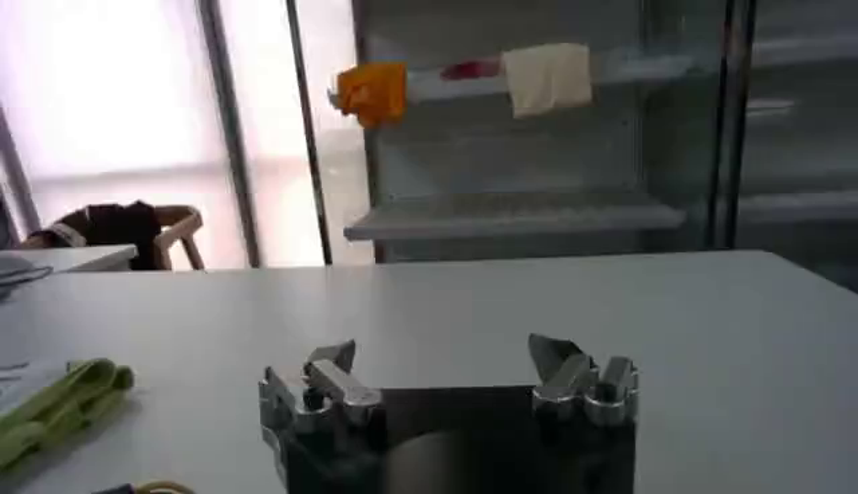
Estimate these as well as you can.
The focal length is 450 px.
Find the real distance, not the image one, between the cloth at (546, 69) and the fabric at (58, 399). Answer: About 1069 mm, straight-line.
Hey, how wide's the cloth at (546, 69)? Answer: Close to 190 mm.
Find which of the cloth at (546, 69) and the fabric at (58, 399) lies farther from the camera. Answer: The cloth is farther.
